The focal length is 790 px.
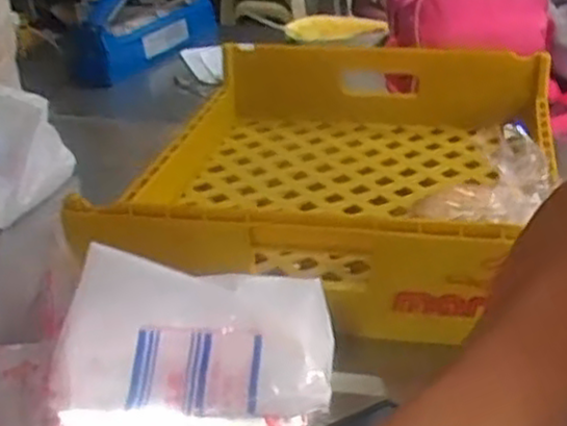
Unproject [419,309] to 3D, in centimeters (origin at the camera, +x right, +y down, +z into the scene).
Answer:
(12.5, 8.9, 71.6)

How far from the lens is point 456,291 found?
27.62 inches

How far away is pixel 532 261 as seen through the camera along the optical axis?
1.099ft

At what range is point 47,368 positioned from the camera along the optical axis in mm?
599

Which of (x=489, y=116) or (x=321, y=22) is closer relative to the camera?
(x=489, y=116)

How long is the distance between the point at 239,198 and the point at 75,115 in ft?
1.441

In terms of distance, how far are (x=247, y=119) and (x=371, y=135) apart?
0.624 ft

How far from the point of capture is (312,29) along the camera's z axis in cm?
168.3

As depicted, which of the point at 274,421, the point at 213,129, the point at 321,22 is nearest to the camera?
the point at 274,421

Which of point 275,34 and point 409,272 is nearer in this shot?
point 409,272

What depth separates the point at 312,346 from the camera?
24.27 inches

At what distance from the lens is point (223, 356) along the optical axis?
0.594m

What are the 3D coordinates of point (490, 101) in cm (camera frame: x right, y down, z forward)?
(29.5, -15.9, 111.7)

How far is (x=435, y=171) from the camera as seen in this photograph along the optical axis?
3.451 ft

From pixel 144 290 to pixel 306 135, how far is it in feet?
1.818

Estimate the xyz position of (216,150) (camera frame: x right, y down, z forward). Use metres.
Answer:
(-0.091, -0.085, 1.100)

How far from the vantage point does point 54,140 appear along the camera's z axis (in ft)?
3.620

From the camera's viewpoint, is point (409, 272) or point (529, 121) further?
point (529, 121)

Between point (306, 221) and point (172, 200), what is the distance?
0.373 meters

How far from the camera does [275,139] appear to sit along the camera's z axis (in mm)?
1131

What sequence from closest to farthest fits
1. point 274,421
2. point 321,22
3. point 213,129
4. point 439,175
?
1. point 274,421
2. point 439,175
3. point 213,129
4. point 321,22

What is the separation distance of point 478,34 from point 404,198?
42.5 cm

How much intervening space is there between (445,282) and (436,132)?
1.631ft
